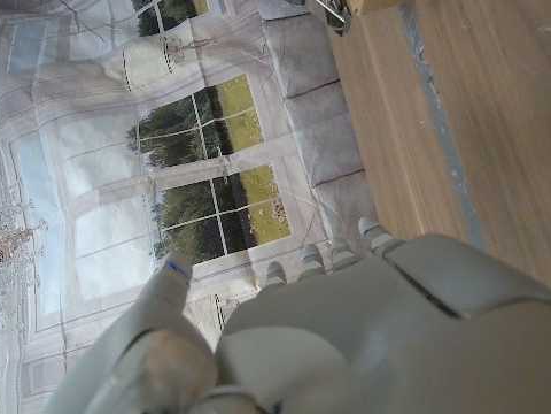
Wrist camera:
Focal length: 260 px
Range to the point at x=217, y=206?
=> The camera is 495 millimetres from the point at x=217, y=206.
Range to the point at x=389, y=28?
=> The camera is 292 millimetres from the point at x=389, y=28.
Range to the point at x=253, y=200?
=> The camera is 502 millimetres from the point at x=253, y=200.
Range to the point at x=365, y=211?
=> The camera is 495 millimetres from the point at x=365, y=211.
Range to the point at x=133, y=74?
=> The camera is 600 millimetres from the point at x=133, y=74.
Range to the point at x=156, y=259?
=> The camera is 464 millimetres from the point at x=156, y=259.
